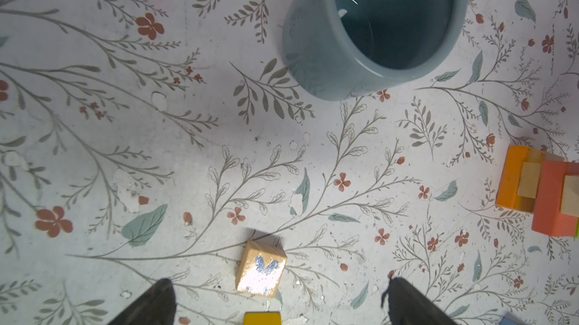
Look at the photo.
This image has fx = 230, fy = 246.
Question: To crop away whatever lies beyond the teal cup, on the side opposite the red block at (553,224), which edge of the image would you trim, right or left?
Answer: Left

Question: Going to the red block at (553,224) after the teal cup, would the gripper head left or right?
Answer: Right

